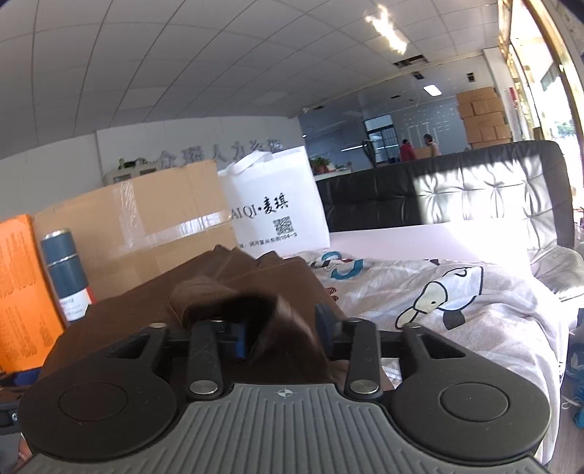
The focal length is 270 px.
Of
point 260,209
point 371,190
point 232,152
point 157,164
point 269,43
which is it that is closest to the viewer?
point 260,209

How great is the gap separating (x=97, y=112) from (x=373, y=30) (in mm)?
3616

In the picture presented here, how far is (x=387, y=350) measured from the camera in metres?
0.085

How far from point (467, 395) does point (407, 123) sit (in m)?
6.151

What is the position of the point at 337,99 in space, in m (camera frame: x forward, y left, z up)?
(5.038, -1.130, 2.980)

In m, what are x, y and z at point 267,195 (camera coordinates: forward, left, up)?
(0.631, 0.036, 0.111)

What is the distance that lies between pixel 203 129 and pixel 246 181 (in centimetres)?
434.0

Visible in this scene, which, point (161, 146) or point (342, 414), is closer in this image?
point (342, 414)

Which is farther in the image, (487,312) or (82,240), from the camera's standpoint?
(82,240)

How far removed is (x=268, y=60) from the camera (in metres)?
2.911

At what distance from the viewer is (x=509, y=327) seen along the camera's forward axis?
5.63 inches

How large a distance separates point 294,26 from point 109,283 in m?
2.986

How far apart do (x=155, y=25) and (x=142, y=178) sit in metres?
2.200

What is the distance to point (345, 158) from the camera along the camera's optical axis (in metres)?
5.671

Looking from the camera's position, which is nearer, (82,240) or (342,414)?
(342,414)

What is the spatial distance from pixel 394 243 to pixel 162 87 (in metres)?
3.429

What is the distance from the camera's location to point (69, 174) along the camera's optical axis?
290.3cm

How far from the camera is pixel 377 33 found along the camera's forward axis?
2.496 m

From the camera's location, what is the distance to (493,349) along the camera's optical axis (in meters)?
0.136

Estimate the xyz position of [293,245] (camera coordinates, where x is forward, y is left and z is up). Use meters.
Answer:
(0.685, -0.027, -0.008)

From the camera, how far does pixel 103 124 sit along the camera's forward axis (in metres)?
3.020

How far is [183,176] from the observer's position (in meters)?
0.511

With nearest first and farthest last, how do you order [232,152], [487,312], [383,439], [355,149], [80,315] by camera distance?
[383,439] → [487,312] → [80,315] → [232,152] → [355,149]
